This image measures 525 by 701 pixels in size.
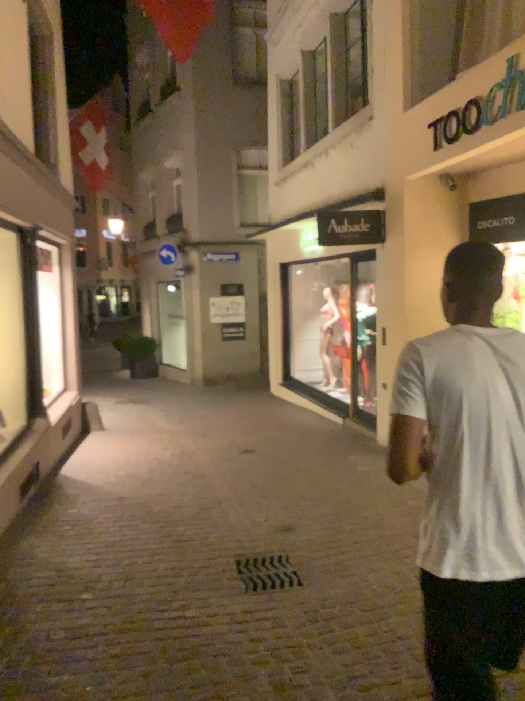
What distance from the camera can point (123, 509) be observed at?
4.72 m

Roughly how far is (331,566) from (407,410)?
2.42 meters

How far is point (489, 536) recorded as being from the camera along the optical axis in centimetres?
150

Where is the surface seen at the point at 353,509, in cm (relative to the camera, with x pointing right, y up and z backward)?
(72, -130, -462)

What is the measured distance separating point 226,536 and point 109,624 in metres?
1.28

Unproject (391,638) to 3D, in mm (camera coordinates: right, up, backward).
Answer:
(624, -1420, -2836)

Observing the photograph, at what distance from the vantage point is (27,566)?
3.69 meters

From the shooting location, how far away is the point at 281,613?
3.12 meters

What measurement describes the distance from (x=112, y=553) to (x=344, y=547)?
5.06 feet

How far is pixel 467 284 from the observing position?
1619mm

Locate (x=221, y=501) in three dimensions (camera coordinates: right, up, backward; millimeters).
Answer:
(-331, -1312, -4887)

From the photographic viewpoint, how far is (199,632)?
293 centimetres

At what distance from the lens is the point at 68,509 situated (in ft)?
15.5

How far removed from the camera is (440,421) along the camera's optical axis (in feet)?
4.99

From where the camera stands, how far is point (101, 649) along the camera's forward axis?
9.16 feet

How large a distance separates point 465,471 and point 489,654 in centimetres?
65

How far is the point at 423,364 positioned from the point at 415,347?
0.18 ft
